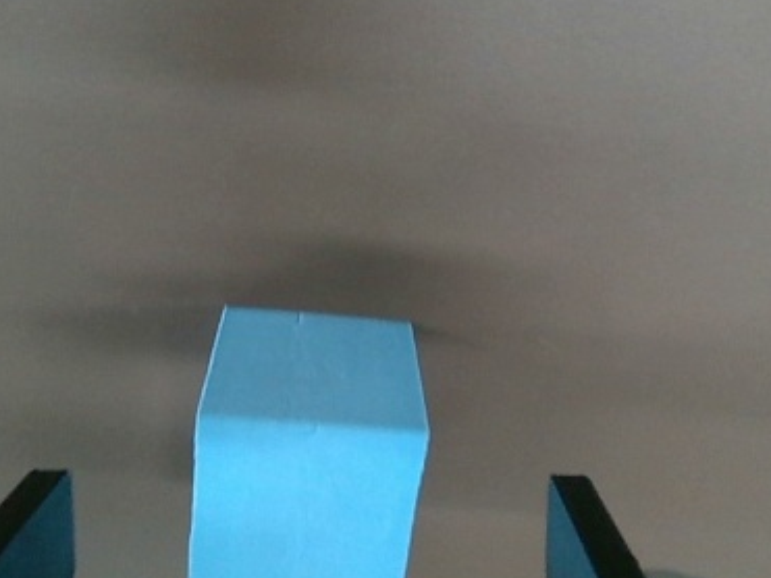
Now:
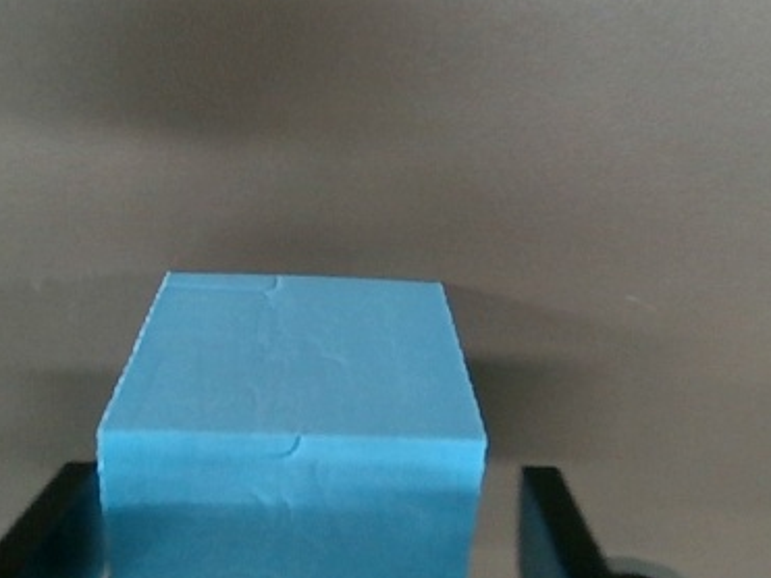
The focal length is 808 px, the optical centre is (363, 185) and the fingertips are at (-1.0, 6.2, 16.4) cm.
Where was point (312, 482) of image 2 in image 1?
[324, 458]
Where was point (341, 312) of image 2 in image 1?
[345, 339]
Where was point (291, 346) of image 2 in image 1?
[310, 364]
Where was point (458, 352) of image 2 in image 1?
[417, 372]
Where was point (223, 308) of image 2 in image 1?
[265, 334]
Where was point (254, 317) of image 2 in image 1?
[286, 342]
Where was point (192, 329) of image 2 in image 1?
[246, 348]
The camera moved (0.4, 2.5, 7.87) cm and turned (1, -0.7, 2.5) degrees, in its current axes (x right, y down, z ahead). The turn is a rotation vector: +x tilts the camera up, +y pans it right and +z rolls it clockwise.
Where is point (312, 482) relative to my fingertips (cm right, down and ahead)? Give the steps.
Same point in image 1: (324, 458)
Lens distortion: small
Corrected for the turn = (324, 458) rotated by (-1, 0.7, -2.5) degrees = (346, 475)
Parallax in x = 346 − 312 = 34 px
Pixels from centre = 346 − 363 = -17 px
Depth = (focal length × move right − pixels from centre × move ahead) / parallax = (808 × 0.4 − (-17) × 7.87) / 34 = (323.2 − (-133.79)) / 34 = 456.99 / 34 = 13.4 cm
Right of the camera = (x − centre x) × depth / focal length = (312 − 363) × 13.4 / 808 = -0.8 cm
Down from the camera = (y − centre y) × depth / focal length = (482 − 185) × 13.4 / 808 = 4.9 cm
Offset = (right, down, depth) − fingertips = (-0.8, 4.9, 13.4) − (-1.0, 6.2, 16.4) = (0.2, -1.3, -3.0) cm
Between the fingers? maybe
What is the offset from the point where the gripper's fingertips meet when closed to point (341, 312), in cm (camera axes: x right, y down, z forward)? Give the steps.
Same point in image 1: (345, 339)
Lens distortion: small
Corrected for the turn = (345, 339) rotated by (-1, 0.7, -2.5) degrees = (362, 354)
Parallax in y = 354 − 312 = 42 px
Pixels from centre = 354 − 185 = 169 px
Depth = (focal length × move down − pixels from centre × move ahead) / parallax = (808 × 2.5 − 169 × 7.87) / 42 = (2020 − 1330.03) / 42 = 689.97 / 42 = 16.4 cm
Right of the camera = (x − centre x) × depth / focal length = (341 − 363) × 16.4 / 808 = -0.4 cm
Down from the camera = (y − centre y) × depth / focal length = (312 − 185) × 16.4 / 808 = 2.6 cm
Offset = (right, down, depth) − fingertips = (-0.4, 2.6, 16.4) − (-1.0, 6.2, 16.4) = (0.6, -3.6, 0.0) cm
Between the fingers? no
